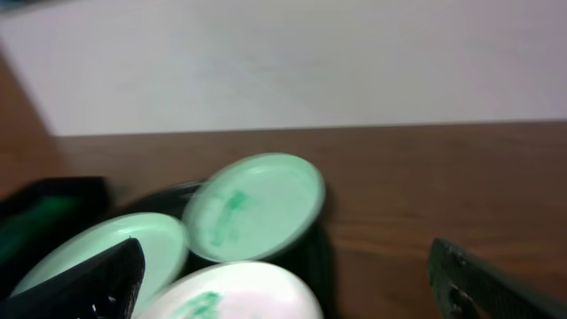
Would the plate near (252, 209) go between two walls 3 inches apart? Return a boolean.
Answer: False
